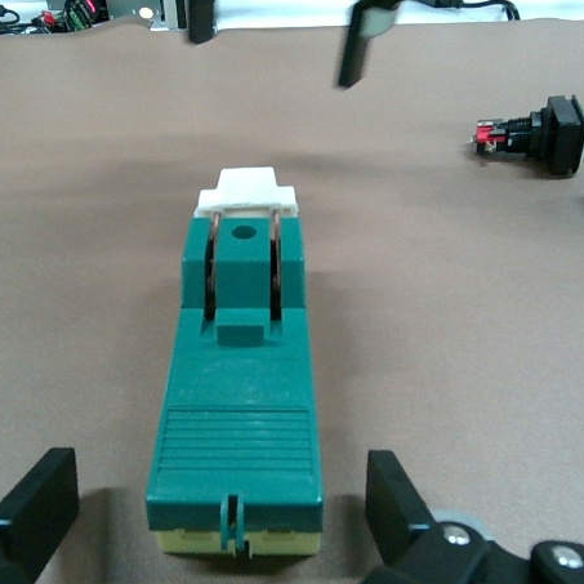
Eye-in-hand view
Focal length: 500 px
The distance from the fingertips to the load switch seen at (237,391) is 4.0 centimetres.
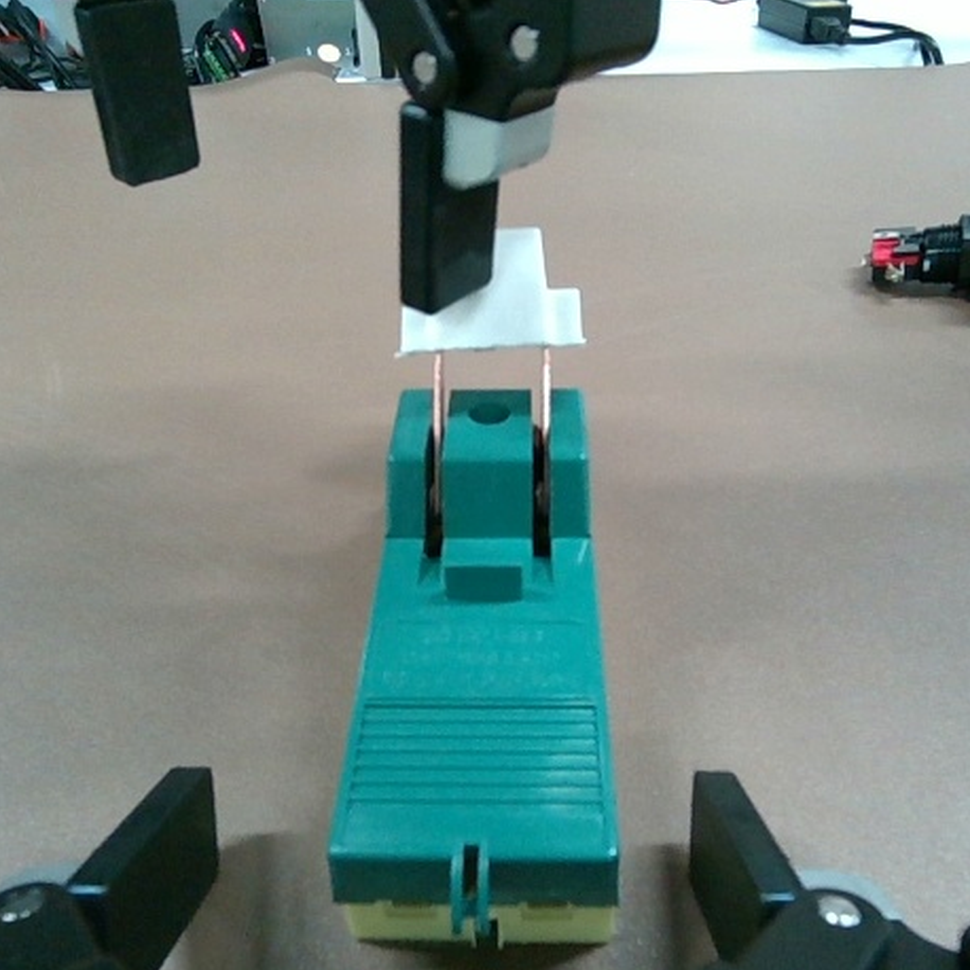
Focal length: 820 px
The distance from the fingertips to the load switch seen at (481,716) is 4.0 centimetres.
